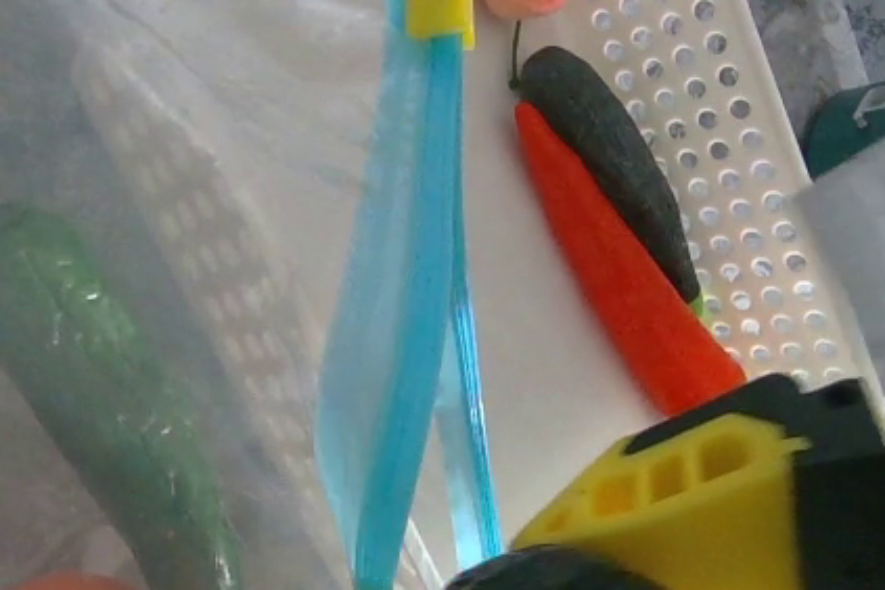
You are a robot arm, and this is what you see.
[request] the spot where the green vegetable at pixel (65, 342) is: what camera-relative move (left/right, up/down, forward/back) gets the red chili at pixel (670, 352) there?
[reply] 0.237 m to the left / 0.005 m up / 0.121 m back
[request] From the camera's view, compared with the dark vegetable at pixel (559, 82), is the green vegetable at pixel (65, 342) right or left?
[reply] Left
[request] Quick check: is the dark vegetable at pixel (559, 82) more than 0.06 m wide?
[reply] No
